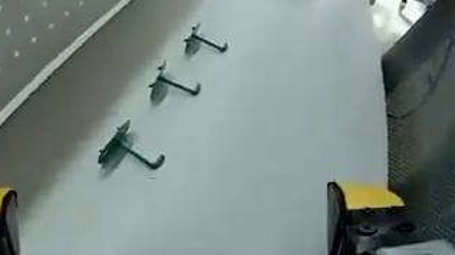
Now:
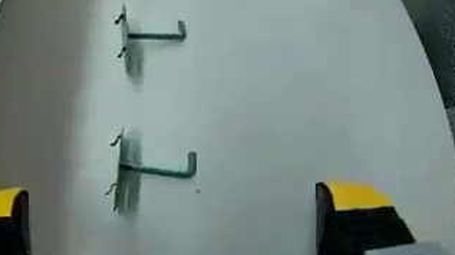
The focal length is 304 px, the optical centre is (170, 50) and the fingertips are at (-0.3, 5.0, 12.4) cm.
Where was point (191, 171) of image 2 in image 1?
[156, 165]
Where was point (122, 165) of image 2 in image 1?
[116, 141]
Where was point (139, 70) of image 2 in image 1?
[159, 101]
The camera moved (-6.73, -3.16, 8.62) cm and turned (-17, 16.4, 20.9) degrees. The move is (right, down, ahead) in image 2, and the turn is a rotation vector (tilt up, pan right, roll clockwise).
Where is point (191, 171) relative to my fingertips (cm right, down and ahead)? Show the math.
In image 1: (156, 165)
Lens distortion: small
With the camera's turn undone = (156, 165) rotated by (17, -16.4, -20.9) degrees = (96, 87)
Disparity in x = 96 - 191 = -95 px
Pixels from centre = 96 - 170 = -74 px
Depth = (focal length * move right - pixels from centre * move ahead) / disparity = (304 * (-6.73) - (-74) * 8.62) / (-95) = (-2045.92 - (-637.88)) / (-95) = -1408.04 / (-95) = 14.8 cm
Right of the camera ≈ 1.1 cm
Down from the camera ≈ 6.3 cm
From the fingertips = (right, down, depth) - fingertips = (1.1, 6.3, 14.8) - (-0.3, 5.0, 12.4) = (1.4, 1.3, 2.4) cm
Between the fingers? no
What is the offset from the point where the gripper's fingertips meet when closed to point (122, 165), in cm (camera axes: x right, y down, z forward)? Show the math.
In image 1: (116, 141)
Lens distortion: small
With the camera's turn undone = (116, 141) rotated by (17, -16.4, -20.9) degrees = (48, 83)
Disparity in y = 83 - 165 = -82 px
Pixels from centre = 83 - 50 = 33 px
Depth = (focal length * move down - pixels from centre * move ahead) / disparity = (304 * (-3.16) - 33 * 8.62) / (-82) = (-960.64 - 284.46) / (-82) = -1245.1 / (-82) = 15.2 cm
Right of the camera ≈ -2.6 cm
Down from the camera ≈ 6.1 cm
From the fingertips = (right, down, depth) - fingertips = (-2.6, 6.1, 15.2) - (-0.3, 5.0, 12.4) = (-2.3, 1.1, 2.8) cm
Between the fingers? no
